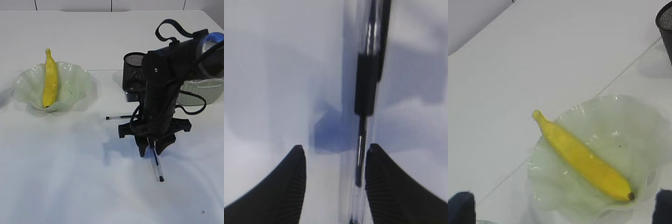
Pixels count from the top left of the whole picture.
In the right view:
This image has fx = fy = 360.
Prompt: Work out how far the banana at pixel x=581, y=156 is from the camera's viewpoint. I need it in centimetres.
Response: 55.8 centimetres

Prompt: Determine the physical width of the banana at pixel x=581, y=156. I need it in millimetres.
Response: 41 millimetres

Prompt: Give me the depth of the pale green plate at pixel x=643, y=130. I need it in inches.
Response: 21.5 inches

